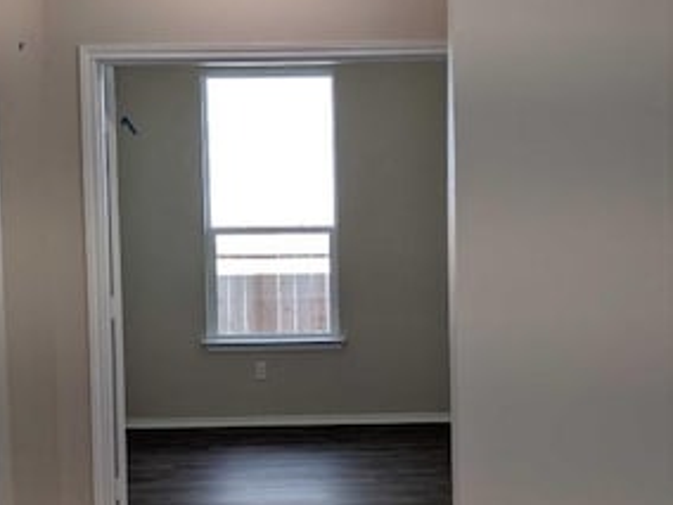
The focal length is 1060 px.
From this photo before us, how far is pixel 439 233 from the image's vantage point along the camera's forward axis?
23.5 feet

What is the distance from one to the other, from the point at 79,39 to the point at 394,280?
3558 millimetres

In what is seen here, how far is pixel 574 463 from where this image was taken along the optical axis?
2.98m

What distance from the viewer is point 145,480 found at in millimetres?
5912

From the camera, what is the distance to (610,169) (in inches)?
116

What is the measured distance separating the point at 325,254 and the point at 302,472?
1.77 metres

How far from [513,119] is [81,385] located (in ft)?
6.89

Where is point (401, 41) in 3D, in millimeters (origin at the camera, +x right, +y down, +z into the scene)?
(252, -808, 4083)

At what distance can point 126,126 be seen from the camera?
267 inches

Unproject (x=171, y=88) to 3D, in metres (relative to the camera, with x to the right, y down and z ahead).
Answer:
(-1.09, -1.08, 7.10)

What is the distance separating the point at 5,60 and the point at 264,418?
408 cm

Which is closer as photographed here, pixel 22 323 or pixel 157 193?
pixel 22 323

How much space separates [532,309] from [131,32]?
1.98 metres

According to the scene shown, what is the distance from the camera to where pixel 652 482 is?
2972 mm

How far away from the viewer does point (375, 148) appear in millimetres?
7101

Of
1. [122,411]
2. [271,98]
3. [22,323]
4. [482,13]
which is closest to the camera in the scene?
[482,13]

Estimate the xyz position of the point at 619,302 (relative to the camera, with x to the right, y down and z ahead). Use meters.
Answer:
(0.80, 0.14, 2.96)

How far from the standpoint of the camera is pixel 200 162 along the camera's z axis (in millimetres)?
7120

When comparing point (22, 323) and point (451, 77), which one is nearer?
point (451, 77)

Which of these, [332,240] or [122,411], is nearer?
[122,411]

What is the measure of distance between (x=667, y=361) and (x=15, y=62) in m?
2.40

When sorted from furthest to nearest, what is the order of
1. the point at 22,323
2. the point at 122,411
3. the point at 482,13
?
1. the point at 122,411
2. the point at 22,323
3. the point at 482,13

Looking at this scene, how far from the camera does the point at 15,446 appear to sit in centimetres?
355
